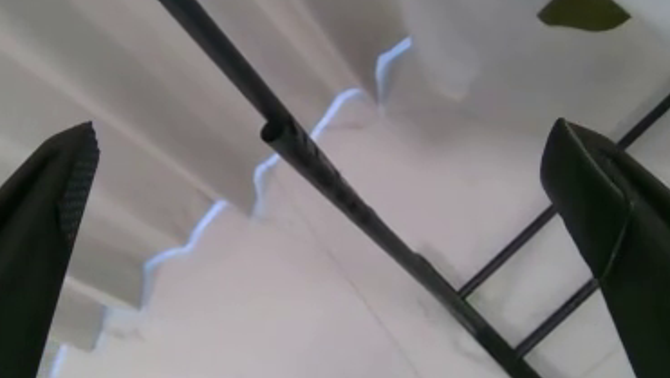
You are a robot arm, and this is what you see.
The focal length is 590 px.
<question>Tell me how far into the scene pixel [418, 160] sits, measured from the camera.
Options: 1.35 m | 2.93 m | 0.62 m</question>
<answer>1.35 m</answer>
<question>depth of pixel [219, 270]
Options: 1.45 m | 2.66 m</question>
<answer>1.45 m</answer>
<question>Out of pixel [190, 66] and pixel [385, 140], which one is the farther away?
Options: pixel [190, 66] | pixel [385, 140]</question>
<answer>pixel [385, 140]</answer>
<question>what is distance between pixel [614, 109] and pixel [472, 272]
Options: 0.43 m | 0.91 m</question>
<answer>0.43 m</answer>
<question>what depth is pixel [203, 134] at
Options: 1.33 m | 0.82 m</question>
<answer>1.33 m</answer>
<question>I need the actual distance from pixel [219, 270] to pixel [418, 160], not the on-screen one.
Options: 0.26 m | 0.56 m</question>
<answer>0.56 m</answer>
